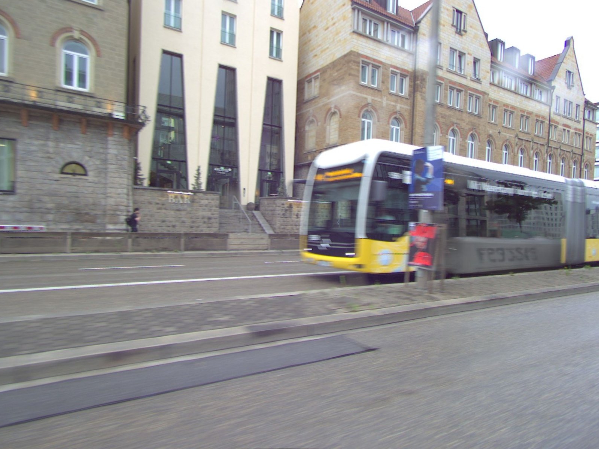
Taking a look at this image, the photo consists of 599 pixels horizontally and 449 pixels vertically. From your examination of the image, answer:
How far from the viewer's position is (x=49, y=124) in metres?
16.4

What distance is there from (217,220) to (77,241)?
902 centimetres

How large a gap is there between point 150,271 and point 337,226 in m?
5.38

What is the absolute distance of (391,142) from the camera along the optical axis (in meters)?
9.27

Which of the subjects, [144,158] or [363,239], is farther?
[144,158]

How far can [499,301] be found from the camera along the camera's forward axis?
23.6 ft

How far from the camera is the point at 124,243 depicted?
14598 millimetres

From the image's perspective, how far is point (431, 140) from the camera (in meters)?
7.29

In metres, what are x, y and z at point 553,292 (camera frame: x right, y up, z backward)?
(5.68, -1.46, -8.44)

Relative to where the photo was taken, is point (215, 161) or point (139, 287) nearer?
point (139, 287)

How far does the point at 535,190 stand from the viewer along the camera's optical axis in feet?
41.1

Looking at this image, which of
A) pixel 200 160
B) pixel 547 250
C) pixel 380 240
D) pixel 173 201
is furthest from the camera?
pixel 200 160

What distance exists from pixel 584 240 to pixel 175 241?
16441mm

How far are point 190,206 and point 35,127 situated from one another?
308 inches

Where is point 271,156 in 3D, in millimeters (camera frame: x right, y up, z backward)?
(-5620, 13175, -74348)

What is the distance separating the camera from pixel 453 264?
10.2 m

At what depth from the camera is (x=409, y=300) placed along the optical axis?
641 cm

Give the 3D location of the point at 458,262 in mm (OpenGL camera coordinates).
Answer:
(4434, -1028, -10447)

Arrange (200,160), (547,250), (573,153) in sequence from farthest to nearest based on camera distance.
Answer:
(573,153) → (200,160) → (547,250)

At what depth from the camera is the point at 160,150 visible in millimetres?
24016

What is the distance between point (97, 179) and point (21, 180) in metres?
2.98

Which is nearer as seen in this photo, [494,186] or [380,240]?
[380,240]

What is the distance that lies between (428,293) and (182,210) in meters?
16.1
